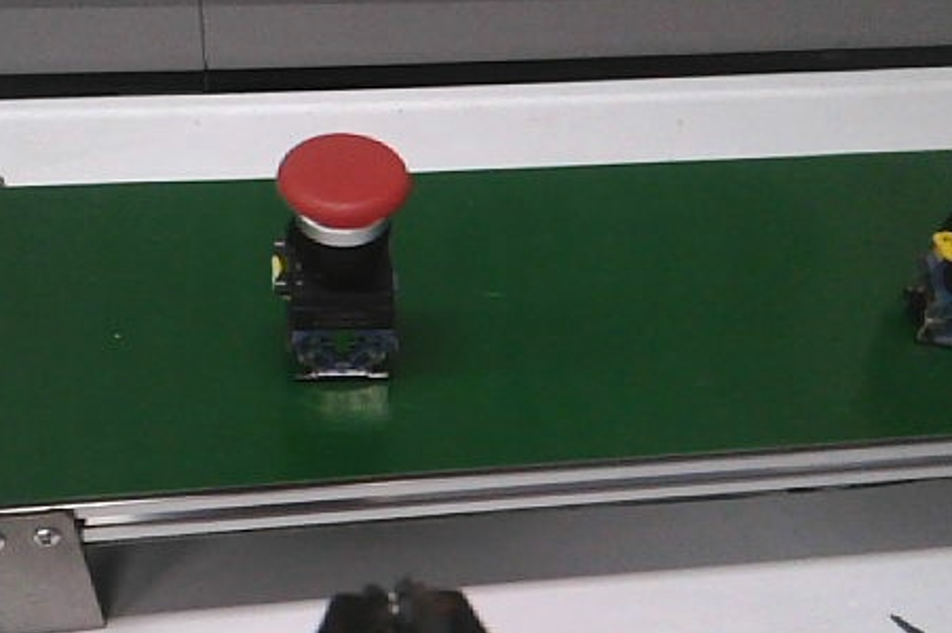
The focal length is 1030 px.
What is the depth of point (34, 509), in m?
0.305
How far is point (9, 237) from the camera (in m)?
0.378
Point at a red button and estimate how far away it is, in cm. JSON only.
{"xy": [343, 180], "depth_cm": 30.1}
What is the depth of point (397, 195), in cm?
30.3
